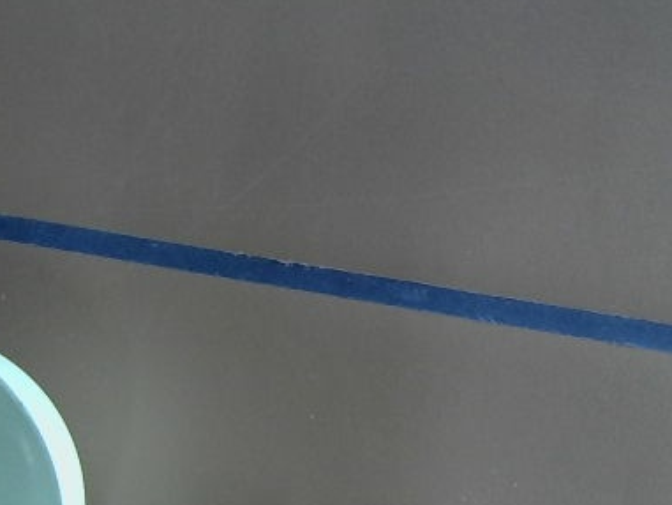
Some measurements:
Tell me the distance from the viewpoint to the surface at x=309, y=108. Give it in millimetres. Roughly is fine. 307
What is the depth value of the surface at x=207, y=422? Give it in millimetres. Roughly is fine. 307
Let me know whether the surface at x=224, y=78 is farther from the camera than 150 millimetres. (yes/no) Yes
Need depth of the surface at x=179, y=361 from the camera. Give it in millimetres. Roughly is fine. 309
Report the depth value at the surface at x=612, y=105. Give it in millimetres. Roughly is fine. 295
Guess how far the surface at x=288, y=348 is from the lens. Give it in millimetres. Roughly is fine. 305
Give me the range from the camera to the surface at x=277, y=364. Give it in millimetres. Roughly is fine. 305
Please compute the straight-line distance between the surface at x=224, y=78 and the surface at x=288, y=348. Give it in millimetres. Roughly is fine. 104
